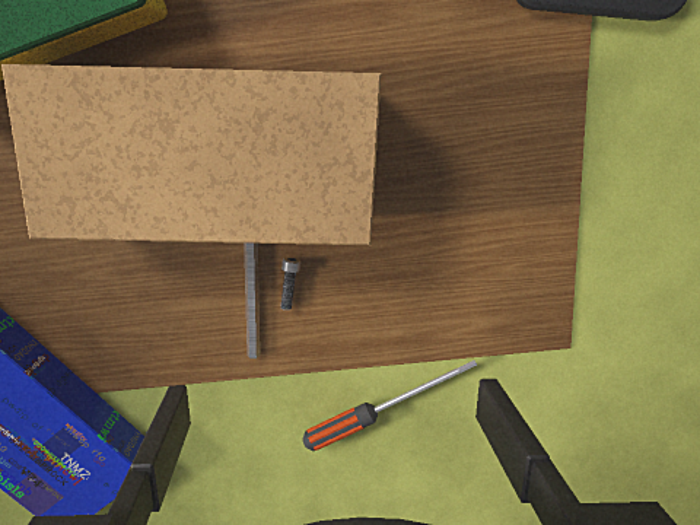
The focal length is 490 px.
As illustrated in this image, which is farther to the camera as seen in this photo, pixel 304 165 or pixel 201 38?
pixel 201 38

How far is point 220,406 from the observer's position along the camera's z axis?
0.898 feet

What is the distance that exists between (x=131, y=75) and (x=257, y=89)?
0.144 ft

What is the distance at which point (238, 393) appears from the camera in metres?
0.272

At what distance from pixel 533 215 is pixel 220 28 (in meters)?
0.173

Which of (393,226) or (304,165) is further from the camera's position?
(393,226)

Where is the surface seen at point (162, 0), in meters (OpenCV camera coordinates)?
(-0.081, -0.113, 0.205)

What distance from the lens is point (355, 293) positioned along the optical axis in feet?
0.844

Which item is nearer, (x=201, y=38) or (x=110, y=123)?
(x=110, y=123)

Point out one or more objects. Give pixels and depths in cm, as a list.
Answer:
- screwdriver [363,414]: 26.7 cm
- bolt [289,280]: 24.5 cm
- box [194,153]: 17.6 cm

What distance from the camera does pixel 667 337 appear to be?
0.281 metres

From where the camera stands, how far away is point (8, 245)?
0.771 feet

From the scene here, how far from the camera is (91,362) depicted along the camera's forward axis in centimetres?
25.8

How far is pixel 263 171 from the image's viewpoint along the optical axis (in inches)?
7.08

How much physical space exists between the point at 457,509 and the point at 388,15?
281 mm

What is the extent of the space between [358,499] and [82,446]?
162 millimetres

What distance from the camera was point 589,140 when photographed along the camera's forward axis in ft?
0.801

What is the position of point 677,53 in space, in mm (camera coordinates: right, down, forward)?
(148, -95, 235)
